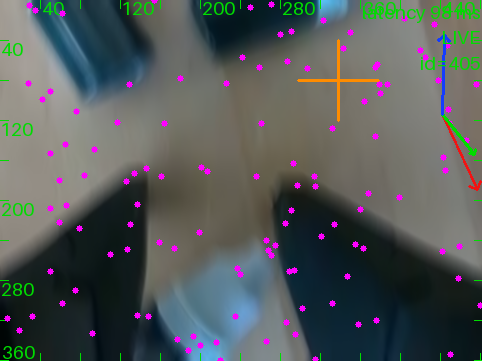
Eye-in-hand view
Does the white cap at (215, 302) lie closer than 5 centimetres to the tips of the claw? Yes
